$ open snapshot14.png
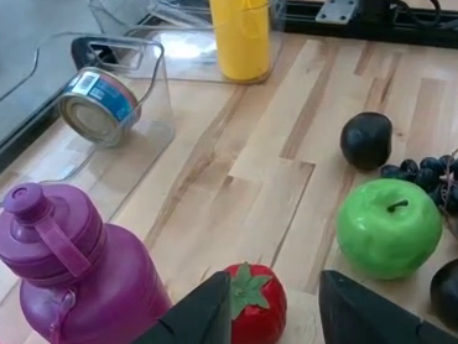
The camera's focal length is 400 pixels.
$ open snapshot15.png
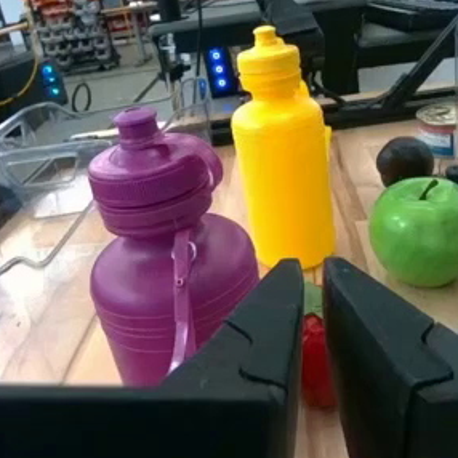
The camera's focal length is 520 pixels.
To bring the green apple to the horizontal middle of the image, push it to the left.
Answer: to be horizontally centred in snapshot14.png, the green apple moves left.
